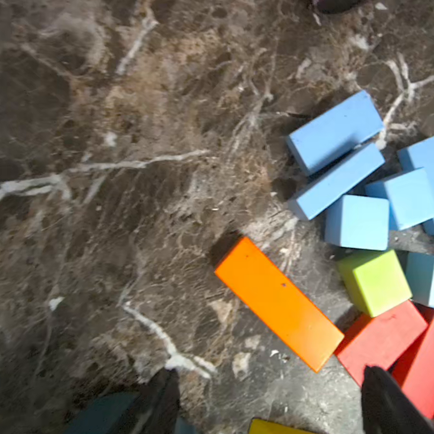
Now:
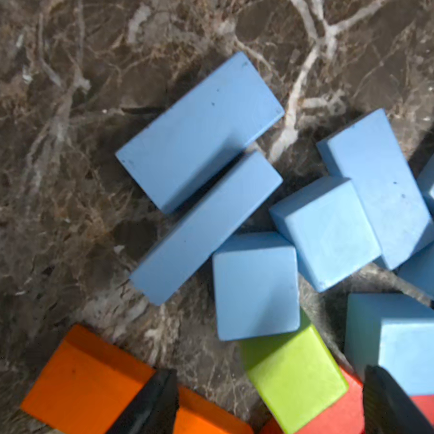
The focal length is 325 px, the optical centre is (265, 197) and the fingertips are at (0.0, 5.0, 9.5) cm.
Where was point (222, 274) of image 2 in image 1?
[347, 206]
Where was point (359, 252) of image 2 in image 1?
[426, 211]
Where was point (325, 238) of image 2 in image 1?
[406, 198]
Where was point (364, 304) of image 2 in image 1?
[420, 255]
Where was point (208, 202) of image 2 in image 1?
[341, 166]
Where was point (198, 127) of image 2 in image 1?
[335, 127]
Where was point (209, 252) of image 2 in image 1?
[339, 195]
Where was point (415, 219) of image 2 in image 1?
out of view
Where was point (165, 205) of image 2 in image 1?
[310, 169]
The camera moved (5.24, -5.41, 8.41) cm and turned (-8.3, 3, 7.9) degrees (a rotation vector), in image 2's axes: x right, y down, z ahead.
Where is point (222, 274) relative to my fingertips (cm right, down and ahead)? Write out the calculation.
Same point in image 1: (347, 206)
Lens distortion: small
Without the rotation = (347, 206) rotated by (8.3, -3, -7.9) degrees = (327, 149)
Disparity in y = 149 - 274 = -125 px
Pixels from centre = 149 - 197 = -48 px
Depth = (focal length × move down - pixels from centre × move ahead) / disparity = (325 × (-5.41) - (-48) × 8.41) / (-125) = (-1758.25 - (-403.68)) / (-125) = -1354.57 / (-125) = 10.8 cm
Right of the camera ≈ -1.4 cm
Down from the camera ≈ 2.4 cm
From the fingertips = (right, down, depth) - fingertips = (-1.4, 2.4, 10.8) - (0.0, 5.0, 9.5) = (-1.4, -2.6, 1.3) cm
If I closed now, would that point be between the fingertips? no
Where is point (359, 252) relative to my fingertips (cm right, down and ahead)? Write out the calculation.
Same point in image 1: (426, 211)
Lens distortion: small
Without the rotation = (426, 211) rotated by (8.3, -3, -7.9) degrees = (404, 143)
Disparity in y = 143 - 252 = -109 px
Pixels from centre = 143 - 197 = -54 px
Depth = (focal length × move down - pixels from centre × move ahead) / disparity = (325 × (-5.41) - (-54) × 8.41) / (-109) = (-1758.25 - (-454.14)) / (-109) = -1304.11 / (-109) = 12.0 cm
Right of the camera = (x - centre x) × depth / focal length = (359 - 265) × 12.0 / 325 = 3.5 cm
Down from the camera = (y - centre y) × depth / focal length = (252 - 197) × 12.0 / 325 = 2.0 cm
From the fingertips = (right, down, depth) - fingertips = (3.5, 2.0, 12.0) - (0.0, 5.0, 9.5) = (3.5, -3.0, 2.5) cm
If I closed now, would that point be between the fingertips? no
